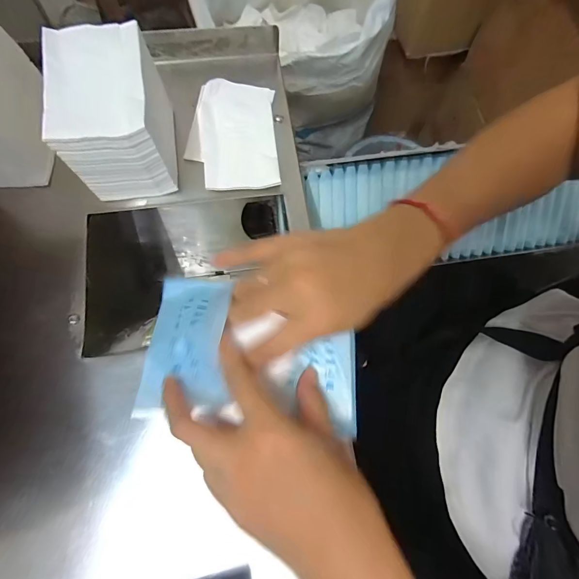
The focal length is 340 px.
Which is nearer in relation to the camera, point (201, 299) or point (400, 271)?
point (400, 271)

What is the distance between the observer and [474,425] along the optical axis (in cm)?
31.2

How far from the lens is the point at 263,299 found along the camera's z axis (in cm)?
23.6

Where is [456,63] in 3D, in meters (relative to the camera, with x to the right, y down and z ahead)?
(0.424, -0.574, 0.867)

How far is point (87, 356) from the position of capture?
0.861 ft

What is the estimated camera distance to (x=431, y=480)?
419mm

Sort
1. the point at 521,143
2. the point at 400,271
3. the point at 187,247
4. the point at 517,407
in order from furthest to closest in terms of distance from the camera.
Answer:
the point at 187,247, the point at 517,407, the point at 521,143, the point at 400,271

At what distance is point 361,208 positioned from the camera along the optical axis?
0.380m

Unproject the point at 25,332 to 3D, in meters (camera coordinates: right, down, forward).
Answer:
(-0.208, 0.034, 0.269)

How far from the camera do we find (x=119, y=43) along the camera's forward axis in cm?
25.0

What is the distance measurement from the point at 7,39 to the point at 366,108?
2.638 ft

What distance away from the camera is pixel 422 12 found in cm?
78.2

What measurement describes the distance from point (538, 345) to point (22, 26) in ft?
5.571

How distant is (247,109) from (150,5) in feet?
4.376

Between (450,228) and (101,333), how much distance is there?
0.298 m

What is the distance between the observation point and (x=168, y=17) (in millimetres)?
1274

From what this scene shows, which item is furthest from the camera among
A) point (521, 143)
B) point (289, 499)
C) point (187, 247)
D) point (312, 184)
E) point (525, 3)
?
point (525, 3)

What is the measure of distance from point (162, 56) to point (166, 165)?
164 millimetres

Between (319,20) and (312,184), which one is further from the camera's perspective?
(319,20)

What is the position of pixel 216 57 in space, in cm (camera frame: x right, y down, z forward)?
(-7.8, -24.5, 36.0)

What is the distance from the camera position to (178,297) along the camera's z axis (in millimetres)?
278

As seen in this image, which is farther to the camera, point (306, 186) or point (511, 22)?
point (511, 22)

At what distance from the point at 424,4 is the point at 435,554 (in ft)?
3.362
